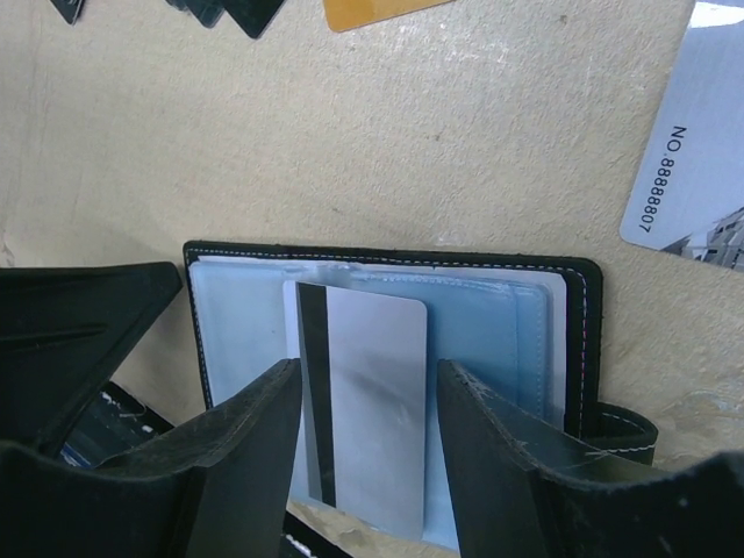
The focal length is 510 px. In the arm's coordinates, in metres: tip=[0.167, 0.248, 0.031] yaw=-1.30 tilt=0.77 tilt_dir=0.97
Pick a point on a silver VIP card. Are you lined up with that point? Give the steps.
Silver VIP card: pixel (742, 206)
Spot straight below the gripper: (389, 360)
Error right in the picture ≈ 0.085 m
Error up in the picture ≈ 0.052 m
Picture right, in the arm's axes = (cos(yaw), sin(yaw)) = (cos(-1.30), sin(-1.30)) = (0.267, -0.964)
Picture up, in the arm's axes = (-sin(yaw), cos(yaw)) = (0.964, 0.267)
Move = error right × picture right + error up × picture up = 0.085 × (0.267, -0.964) + 0.052 × (0.964, 0.267) = (0.073, -0.068) m
New position = tip + move = (0.167, 0.248) + (0.073, -0.068) = (0.240, 0.180) m
Length of the move = √(0.073² + (-0.068)²) = 0.100 m
Lined up (within 0.02 m)? 0.100 ≥ 0.02, so no
